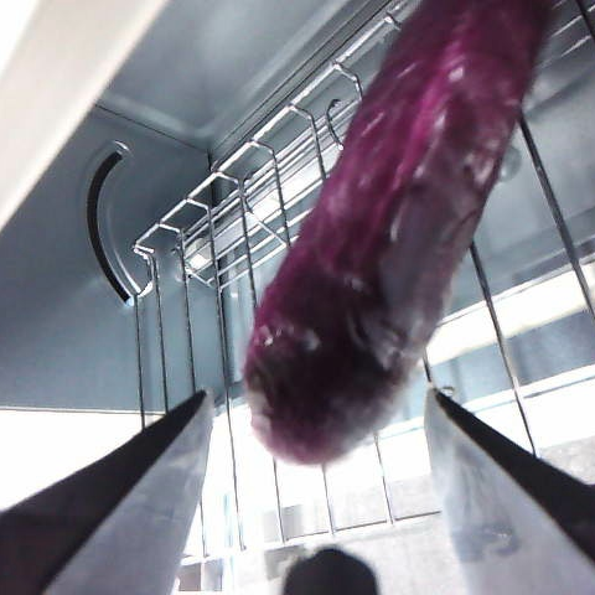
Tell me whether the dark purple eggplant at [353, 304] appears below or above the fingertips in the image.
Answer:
above
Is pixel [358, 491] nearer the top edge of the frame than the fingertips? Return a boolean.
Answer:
false
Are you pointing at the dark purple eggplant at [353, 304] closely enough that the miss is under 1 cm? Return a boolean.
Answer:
false
